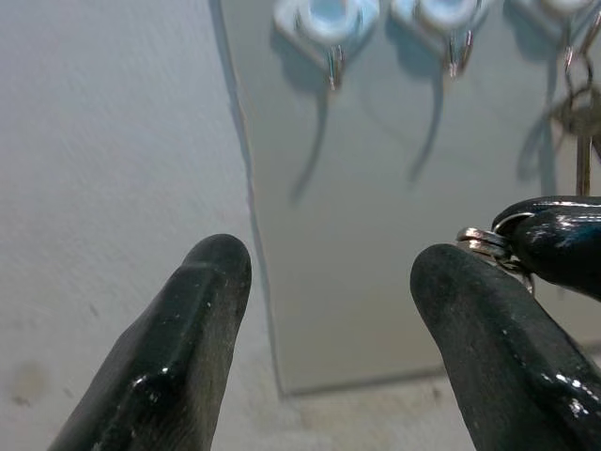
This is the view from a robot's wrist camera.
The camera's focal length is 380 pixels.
Input: Tell me how far into the scene the surface at (449, 59) sits, measured from the camera. Use metres. Digits only.
Output: 0.209
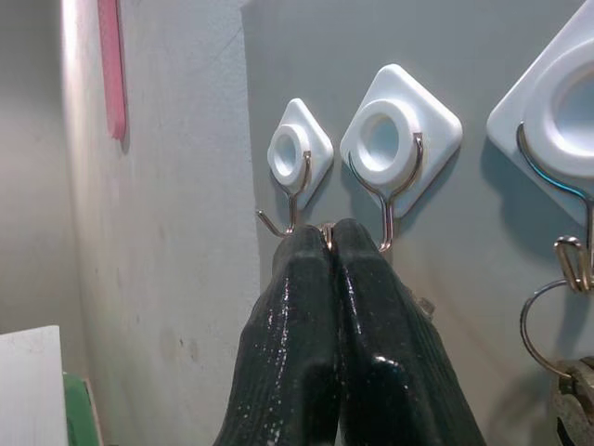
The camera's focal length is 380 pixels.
Input: Tell me how far into the scene the surface at (258, 22) sits, measured from the camera. Use metres. Digits only.
Output: 0.199
